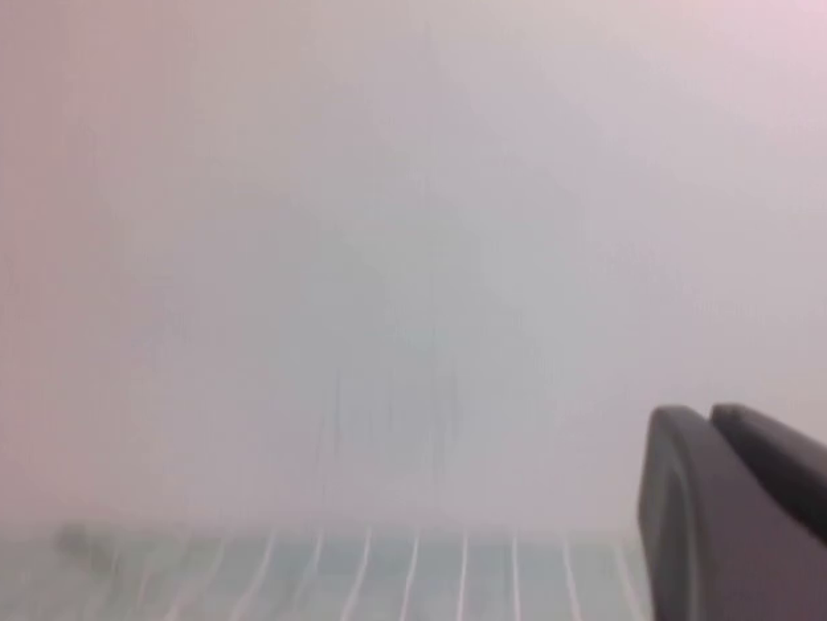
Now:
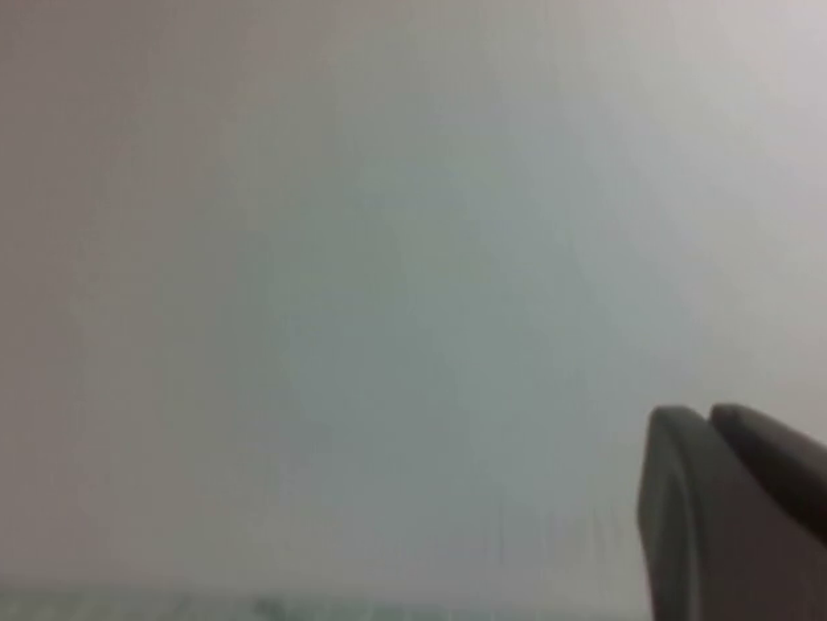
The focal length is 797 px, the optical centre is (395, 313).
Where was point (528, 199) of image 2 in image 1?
out of view
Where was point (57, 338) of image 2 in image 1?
out of view
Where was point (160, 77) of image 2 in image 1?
out of view
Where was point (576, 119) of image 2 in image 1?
out of view
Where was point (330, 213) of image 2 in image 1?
out of view
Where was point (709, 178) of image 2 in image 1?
out of view
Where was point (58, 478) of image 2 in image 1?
out of view
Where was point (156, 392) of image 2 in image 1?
out of view
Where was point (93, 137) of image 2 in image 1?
out of view
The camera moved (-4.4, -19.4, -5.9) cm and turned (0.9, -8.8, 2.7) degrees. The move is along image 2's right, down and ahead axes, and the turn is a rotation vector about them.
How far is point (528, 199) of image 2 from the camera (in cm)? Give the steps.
In image 1: out of view, so can't triangulate
Depth by eye ≈ 78.1 cm
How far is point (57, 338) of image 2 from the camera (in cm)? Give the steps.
In image 1: out of view, so can't triangulate
Depth by eye ≈ 91.4 cm
